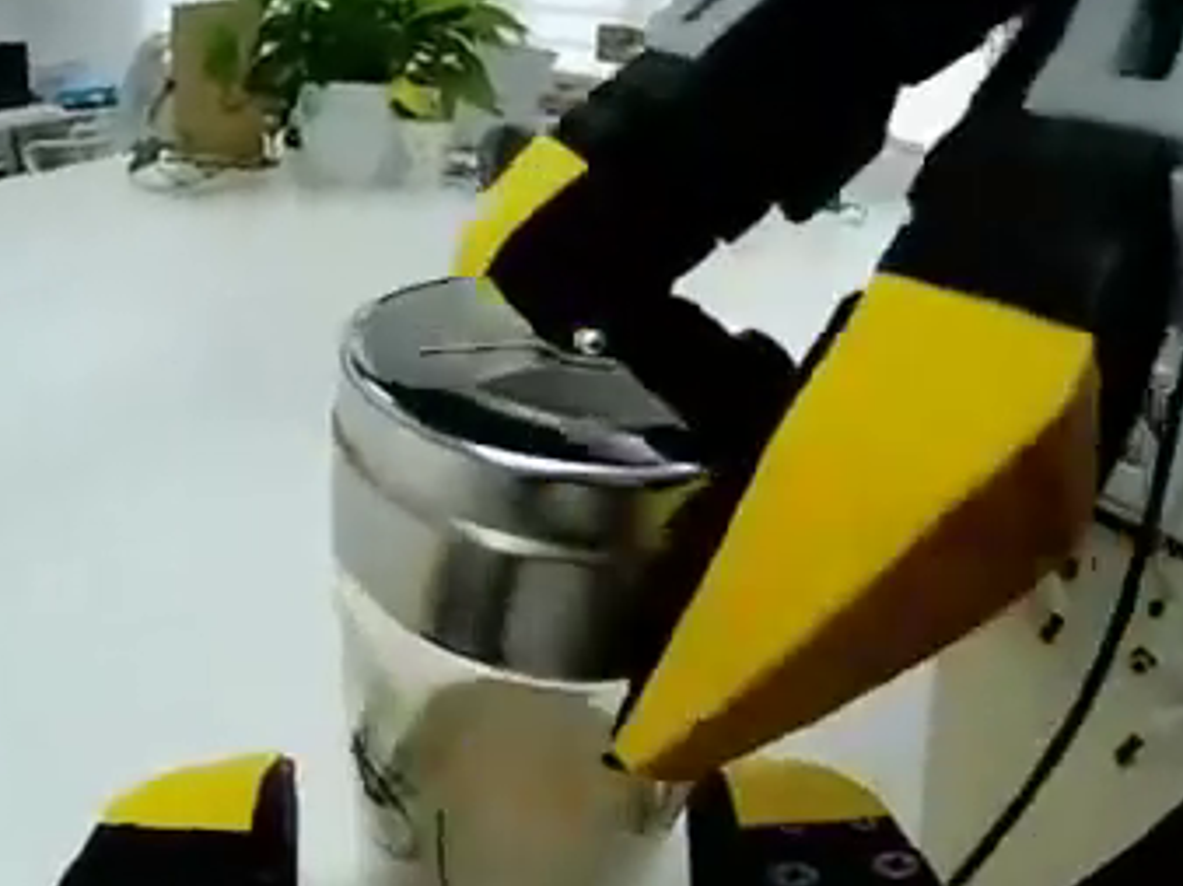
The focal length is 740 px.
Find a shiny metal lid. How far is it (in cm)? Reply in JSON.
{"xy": [512, 471], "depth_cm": 6.6}
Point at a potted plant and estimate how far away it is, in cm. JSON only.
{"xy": [372, 40], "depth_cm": 76.1}
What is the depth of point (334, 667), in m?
0.190
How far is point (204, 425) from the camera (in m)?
0.300
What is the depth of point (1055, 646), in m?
1.347
